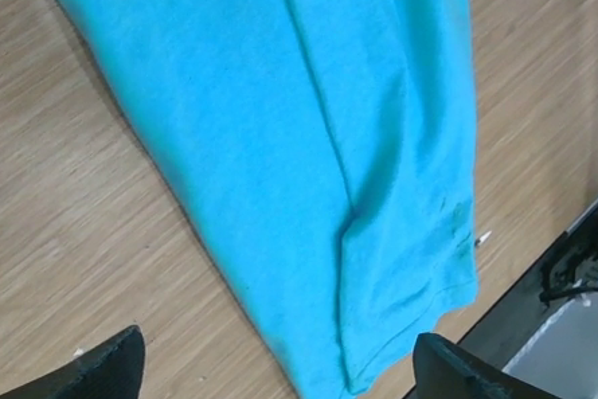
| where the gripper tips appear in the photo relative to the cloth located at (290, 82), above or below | below |
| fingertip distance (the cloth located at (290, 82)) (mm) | 139 |
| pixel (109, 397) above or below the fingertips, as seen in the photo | below |
